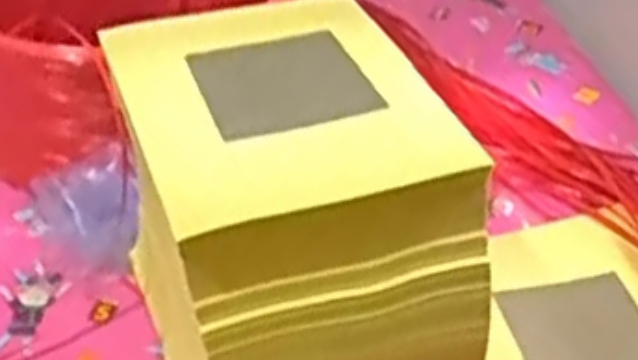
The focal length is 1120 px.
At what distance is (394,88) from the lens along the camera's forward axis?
2.011 feet

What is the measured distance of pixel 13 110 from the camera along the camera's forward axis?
831 mm

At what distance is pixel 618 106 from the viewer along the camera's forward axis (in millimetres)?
924

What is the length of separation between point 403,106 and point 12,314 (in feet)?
1.006

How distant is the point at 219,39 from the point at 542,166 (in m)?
0.280

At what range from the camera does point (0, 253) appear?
79.1cm

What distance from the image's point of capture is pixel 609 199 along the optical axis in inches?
30.79

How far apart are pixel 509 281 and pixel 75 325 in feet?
0.928

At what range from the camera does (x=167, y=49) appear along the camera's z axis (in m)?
0.673

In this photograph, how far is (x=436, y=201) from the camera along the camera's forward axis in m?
0.558

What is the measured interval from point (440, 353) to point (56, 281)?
286mm

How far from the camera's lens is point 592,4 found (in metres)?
1.057

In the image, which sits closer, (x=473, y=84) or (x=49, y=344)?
(x=49, y=344)

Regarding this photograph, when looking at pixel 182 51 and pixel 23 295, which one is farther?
pixel 23 295

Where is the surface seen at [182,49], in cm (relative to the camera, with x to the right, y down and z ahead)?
(-8.0, -7.7, 67.1)

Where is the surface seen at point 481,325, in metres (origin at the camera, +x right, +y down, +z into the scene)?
(0.087, 0.078, 0.595)

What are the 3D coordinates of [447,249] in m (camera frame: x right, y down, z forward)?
(0.065, 0.035, 0.562)

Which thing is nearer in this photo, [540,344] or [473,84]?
[540,344]

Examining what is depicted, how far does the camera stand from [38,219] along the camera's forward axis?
812mm

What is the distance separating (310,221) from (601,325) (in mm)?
246

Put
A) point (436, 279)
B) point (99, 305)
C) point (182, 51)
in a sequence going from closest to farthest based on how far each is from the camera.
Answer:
point (436, 279) < point (182, 51) < point (99, 305)

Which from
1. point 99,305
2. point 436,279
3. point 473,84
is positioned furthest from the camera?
point 473,84

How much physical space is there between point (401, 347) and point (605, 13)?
551 mm
